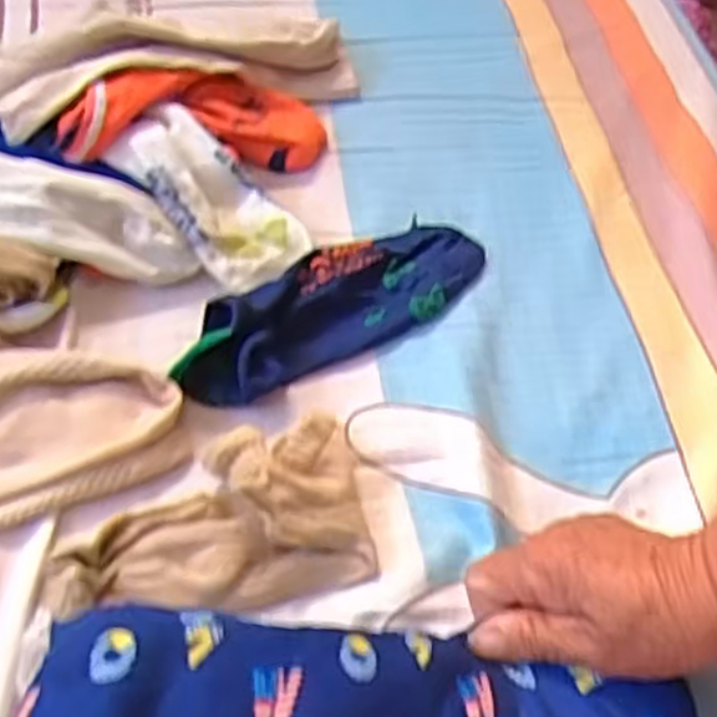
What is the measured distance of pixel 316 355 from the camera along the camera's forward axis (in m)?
0.467

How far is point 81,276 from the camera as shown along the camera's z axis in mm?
481

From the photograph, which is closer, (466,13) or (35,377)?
(35,377)

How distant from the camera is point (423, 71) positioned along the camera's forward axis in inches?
24.78

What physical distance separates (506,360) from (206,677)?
24.4 cm

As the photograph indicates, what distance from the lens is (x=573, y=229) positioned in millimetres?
554

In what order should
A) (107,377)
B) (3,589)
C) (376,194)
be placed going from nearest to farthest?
(3,589), (107,377), (376,194)

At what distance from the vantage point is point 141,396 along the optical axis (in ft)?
1.398

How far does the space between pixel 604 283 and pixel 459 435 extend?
0.151 m

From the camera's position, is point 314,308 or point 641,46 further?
point 641,46

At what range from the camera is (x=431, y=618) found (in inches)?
15.51

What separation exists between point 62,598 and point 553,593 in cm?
19.2

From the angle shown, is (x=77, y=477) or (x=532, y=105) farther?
(x=532, y=105)

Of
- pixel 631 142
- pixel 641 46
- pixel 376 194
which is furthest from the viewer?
pixel 641 46

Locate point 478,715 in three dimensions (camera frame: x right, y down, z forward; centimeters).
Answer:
(4.3, 12.7, 33.6)

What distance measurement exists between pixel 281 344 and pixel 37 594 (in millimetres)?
163

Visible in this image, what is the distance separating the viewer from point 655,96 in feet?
2.096

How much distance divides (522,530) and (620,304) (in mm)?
156

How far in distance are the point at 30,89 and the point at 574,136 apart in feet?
1.115

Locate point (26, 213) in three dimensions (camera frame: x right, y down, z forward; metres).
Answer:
(-0.170, -0.074, 0.465)

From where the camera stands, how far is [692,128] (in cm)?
62.1

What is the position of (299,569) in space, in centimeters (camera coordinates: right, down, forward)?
(-2.5, 8.9, 39.3)

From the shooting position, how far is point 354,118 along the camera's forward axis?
590 mm
